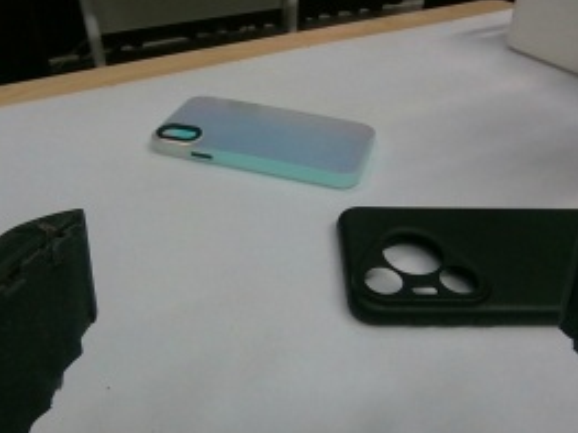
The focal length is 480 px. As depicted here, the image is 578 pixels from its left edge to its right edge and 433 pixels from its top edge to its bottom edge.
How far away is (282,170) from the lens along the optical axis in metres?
0.303

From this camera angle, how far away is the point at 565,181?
0.309 metres

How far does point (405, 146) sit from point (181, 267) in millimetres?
184

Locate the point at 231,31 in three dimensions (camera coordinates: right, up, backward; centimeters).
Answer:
(-27.0, 87.1, -224.0)

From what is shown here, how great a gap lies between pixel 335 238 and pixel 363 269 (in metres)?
0.037

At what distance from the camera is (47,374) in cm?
7.5

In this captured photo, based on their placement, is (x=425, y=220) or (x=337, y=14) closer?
(x=425, y=220)

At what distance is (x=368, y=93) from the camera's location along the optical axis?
408 millimetres

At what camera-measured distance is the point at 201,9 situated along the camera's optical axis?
1751mm

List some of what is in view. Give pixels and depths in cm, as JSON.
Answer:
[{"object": "blue-to-pink gradient", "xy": [269, 141], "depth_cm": 32.3}, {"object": "black phone case", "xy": [464, 264], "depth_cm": 23.1}]

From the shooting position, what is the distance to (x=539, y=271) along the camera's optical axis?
23.0 cm

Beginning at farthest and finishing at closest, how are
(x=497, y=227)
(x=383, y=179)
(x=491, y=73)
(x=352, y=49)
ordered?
(x=352, y=49) → (x=491, y=73) → (x=383, y=179) → (x=497, y=227)

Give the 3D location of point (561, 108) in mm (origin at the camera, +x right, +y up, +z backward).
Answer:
(223, 88, -391)

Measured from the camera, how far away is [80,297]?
8.4cm

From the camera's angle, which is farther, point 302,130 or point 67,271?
point 302,130

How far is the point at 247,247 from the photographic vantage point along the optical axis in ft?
0.838

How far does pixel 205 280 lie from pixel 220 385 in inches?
2.33

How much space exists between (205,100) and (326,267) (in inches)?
7.47
